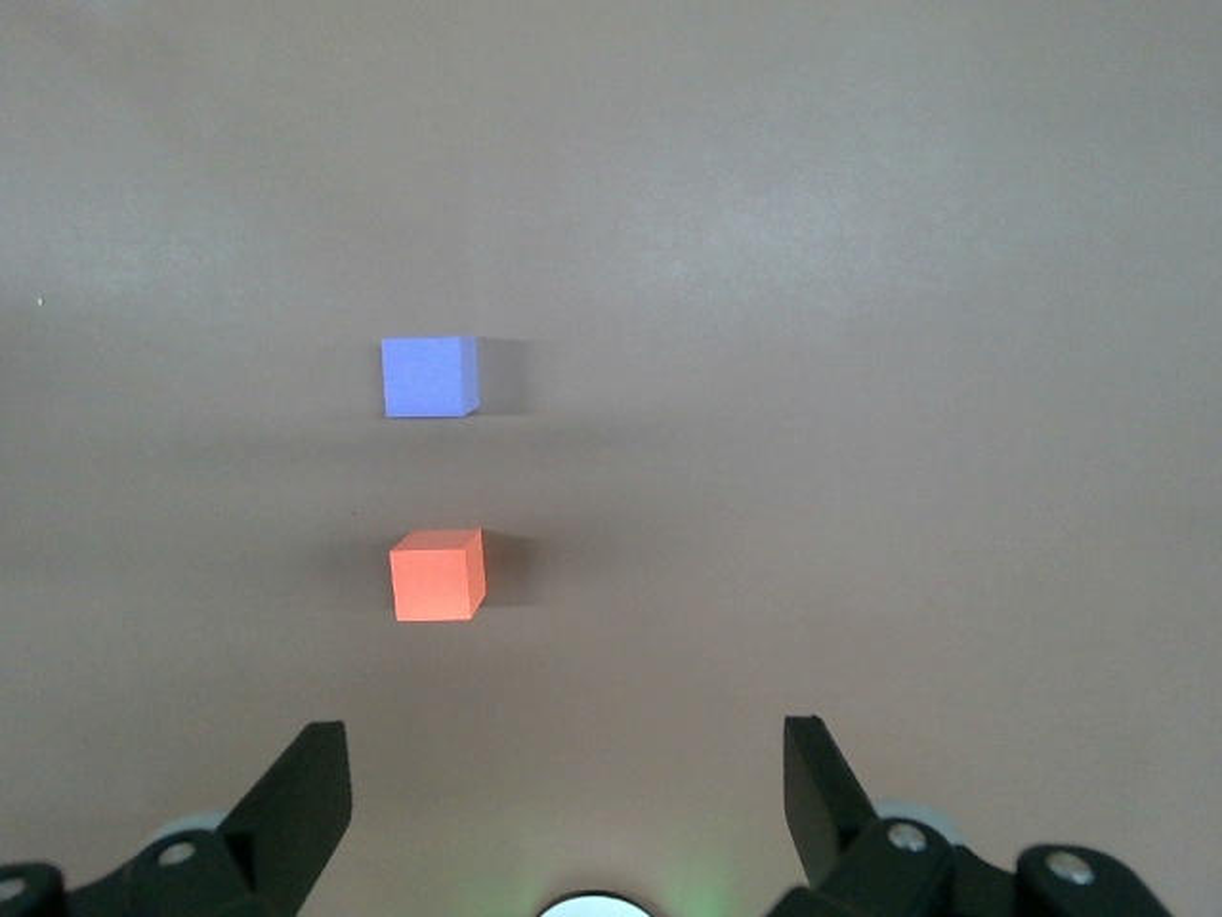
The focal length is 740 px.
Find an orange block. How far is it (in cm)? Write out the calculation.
Pixel: (440, 583)
Edges: (438, 530), (438, 619)
Apparent size = 619 - 530 = 89 px
Physical size ≈ 7.6 cm
Depth = focal length * physical size / apparent size = 740 * 7.6 / 89 = 63.2 cm
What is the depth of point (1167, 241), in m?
0.578
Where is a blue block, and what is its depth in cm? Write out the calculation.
Pixel: (430, 373)
Edges: (385, 378), (476, 376)
Apparent size = sqrt((476 - 385)^2 + (378 - 376)^2) = 91 px
Physical size ≈ 7.0 cm
Depth = focal length * physical size / apparent size = 740 * 7.0 / 91 = 56.9 cm
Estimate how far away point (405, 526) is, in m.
0.652
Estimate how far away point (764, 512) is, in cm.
63.7
